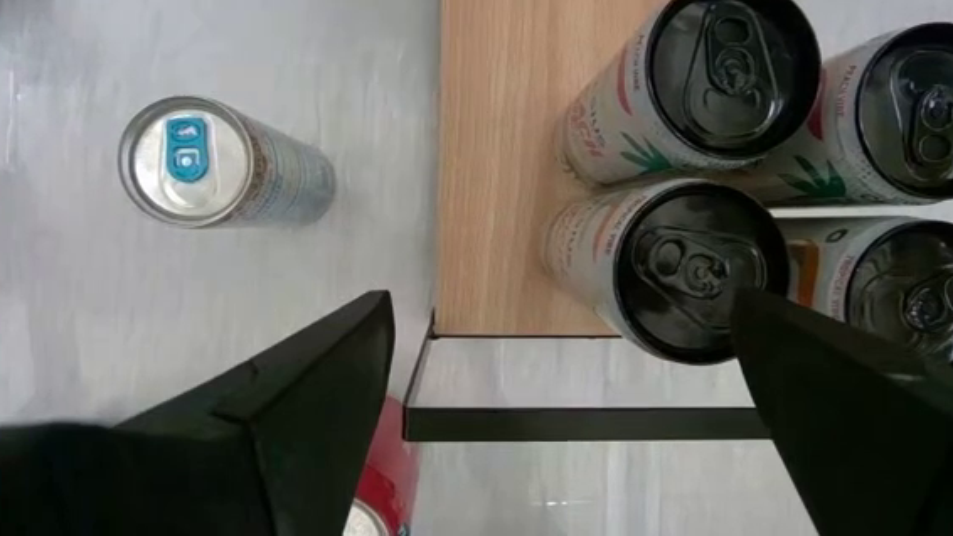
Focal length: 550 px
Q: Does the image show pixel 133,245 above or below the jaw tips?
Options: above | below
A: above
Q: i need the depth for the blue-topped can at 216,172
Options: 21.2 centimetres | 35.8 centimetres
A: 21.2 centimetres
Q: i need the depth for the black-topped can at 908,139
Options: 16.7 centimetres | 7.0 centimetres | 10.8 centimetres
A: 16.7 centimetres
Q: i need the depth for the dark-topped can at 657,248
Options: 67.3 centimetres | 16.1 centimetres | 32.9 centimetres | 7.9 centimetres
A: 16.1 centimetres
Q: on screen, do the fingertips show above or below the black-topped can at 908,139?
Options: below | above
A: below
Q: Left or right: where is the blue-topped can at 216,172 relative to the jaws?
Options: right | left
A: left
